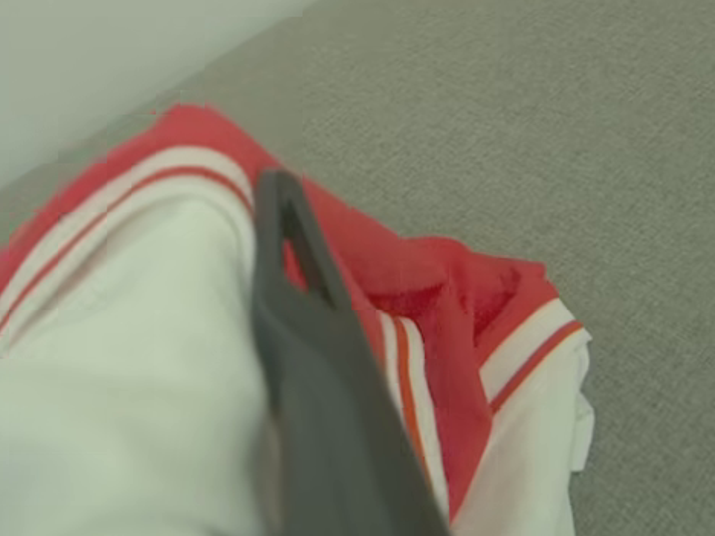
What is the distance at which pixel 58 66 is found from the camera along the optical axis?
43.9 cm

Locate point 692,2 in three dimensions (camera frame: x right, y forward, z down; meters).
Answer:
(0.189, 0.457, -0.153)

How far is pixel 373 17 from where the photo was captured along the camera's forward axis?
1.564ft

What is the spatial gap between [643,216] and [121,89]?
0.314 meters

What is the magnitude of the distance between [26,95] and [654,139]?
34.8cm

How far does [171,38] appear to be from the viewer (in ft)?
1.574

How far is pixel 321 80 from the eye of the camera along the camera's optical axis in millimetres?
436

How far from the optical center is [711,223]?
1.156ft

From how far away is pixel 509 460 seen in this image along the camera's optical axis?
0.821 feet

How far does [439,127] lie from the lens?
15.83 inches

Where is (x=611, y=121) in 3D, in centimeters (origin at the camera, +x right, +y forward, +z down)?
(12.3, 39.6, -7.4)

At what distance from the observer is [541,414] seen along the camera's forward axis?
259mm

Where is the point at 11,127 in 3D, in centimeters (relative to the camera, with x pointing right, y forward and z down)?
(-21.5, 44.2, -8.7)

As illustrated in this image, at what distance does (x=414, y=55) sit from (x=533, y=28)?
6.9 centimetres

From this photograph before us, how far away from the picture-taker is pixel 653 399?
0.302 metres

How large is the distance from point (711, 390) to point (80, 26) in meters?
0.371

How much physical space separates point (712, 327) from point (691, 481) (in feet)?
0.215
